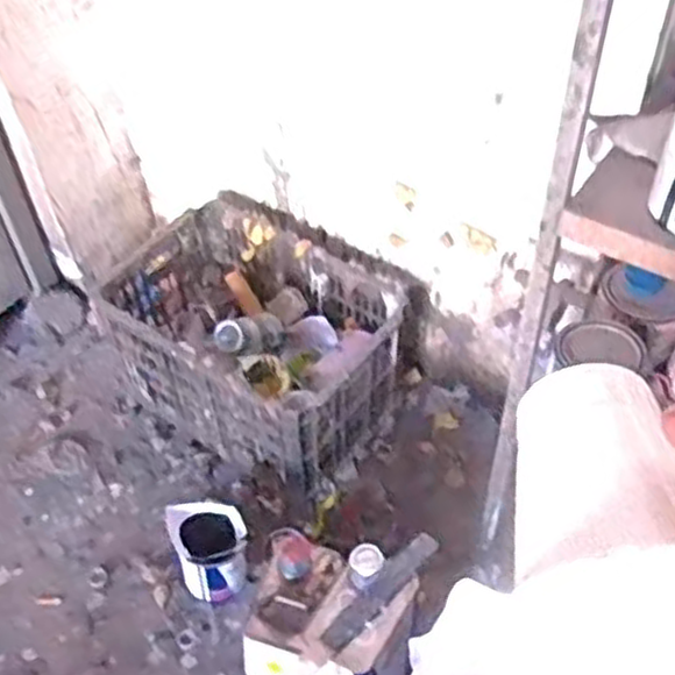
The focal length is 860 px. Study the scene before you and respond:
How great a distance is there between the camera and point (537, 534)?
0.28 metres

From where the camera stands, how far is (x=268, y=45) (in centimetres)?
151.4

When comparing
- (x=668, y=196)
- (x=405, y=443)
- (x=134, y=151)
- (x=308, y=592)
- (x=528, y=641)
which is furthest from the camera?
(x=134, y=151)

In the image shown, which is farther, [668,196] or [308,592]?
[308,592]

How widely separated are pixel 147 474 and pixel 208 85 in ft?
2.47

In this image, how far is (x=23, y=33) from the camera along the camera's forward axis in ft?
5.25

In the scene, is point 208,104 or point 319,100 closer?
point 319,100

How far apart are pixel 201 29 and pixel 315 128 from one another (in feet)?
0.92

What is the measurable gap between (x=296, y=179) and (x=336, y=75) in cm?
27.5

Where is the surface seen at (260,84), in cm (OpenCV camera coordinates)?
(-13.9, -45.1, 158.5)

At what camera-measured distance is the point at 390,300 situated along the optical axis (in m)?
1.60

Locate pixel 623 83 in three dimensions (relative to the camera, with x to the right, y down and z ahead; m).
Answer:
(0.333, -0.294, 1.026)

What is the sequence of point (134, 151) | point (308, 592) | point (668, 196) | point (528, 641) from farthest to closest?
point (134, 151)
point (308, 592)
point (668, 196)
point (528, 641)

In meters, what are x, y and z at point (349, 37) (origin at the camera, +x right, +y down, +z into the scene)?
(0.019, -0.459, 1.369)

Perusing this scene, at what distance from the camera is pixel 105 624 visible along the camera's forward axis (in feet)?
4.72

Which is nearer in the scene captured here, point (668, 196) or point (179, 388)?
point (668, 196)

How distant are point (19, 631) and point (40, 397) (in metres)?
0.54

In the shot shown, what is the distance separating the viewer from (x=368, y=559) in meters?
1.18

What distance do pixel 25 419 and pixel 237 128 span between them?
2.405ft

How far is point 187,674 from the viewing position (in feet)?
4.51

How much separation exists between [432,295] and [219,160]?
52.6cm

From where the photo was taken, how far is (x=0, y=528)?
158.5 cm

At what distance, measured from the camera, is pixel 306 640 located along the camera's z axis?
116.4 cm
